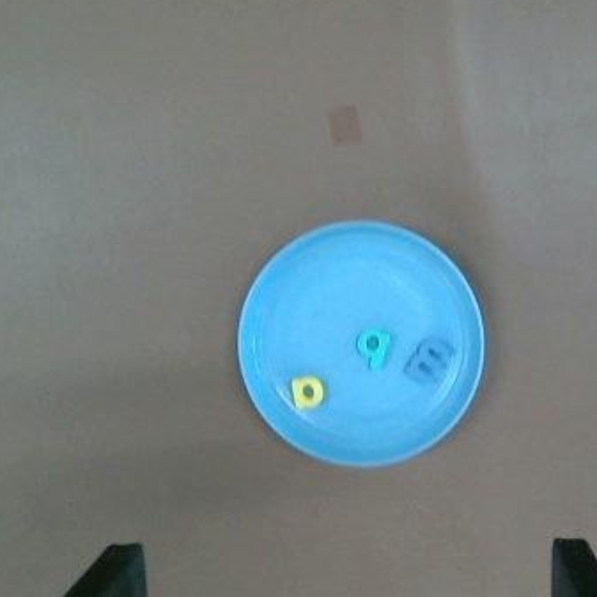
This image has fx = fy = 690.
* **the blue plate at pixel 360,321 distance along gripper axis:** 405 mm
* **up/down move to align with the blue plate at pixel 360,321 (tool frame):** up 5 mm
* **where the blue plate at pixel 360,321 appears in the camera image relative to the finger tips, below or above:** above
